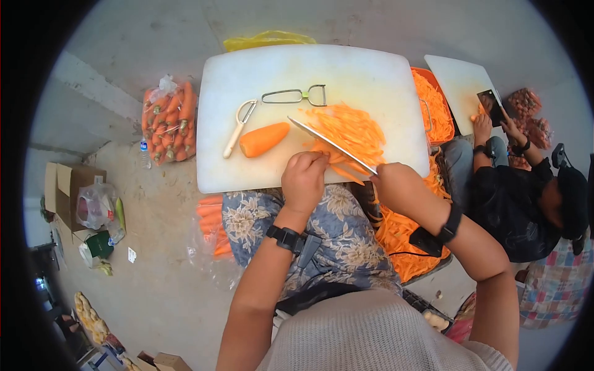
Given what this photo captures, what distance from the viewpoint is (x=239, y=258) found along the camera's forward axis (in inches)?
15.99

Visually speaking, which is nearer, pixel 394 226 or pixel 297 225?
pixel 297 225

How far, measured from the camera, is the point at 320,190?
35.9 centimetres

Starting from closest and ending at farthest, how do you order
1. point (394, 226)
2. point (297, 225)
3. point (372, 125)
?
point (297, 225) < point (372, 125) < point (394, 226)

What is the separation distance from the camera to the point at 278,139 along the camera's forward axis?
371mm

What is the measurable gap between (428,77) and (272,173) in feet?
2.21

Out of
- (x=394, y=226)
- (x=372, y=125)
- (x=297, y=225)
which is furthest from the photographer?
(x=394, y=226)

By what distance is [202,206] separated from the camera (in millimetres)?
599

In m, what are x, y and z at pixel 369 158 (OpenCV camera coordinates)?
(0.122, -0.084, 0.400)

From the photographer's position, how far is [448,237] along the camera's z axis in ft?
0.74

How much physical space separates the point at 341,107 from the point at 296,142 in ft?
0.42

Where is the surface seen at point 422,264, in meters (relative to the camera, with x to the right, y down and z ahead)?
(0.406, 0.255, 0.592)

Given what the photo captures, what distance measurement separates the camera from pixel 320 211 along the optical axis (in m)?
0.40

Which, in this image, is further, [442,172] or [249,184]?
[442,172]

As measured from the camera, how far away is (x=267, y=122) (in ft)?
1.24

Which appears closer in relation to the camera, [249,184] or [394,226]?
[249,184]

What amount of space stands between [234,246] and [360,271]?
303 millimetres

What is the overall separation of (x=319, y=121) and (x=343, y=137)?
0.06 meters

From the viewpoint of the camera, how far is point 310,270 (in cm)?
43.5

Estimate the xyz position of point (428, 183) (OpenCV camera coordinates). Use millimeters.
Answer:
(408, -47, 590)

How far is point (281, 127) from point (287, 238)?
215 millimetres

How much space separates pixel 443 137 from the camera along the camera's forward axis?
21.35 inches

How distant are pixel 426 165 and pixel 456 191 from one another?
0.32 m
